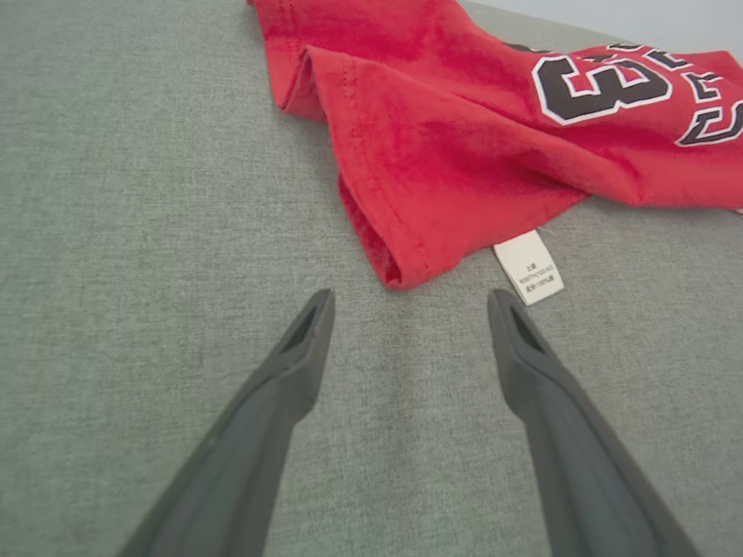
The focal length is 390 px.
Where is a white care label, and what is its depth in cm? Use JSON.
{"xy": [524, 257], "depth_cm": 17.3}
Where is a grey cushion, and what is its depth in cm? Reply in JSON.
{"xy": [126, 235], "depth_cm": 13.4}
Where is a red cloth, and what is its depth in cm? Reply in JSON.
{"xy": [464, 160], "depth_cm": 17.0}
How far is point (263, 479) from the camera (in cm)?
6.7
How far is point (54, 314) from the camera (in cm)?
11.8
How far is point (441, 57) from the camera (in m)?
0.21
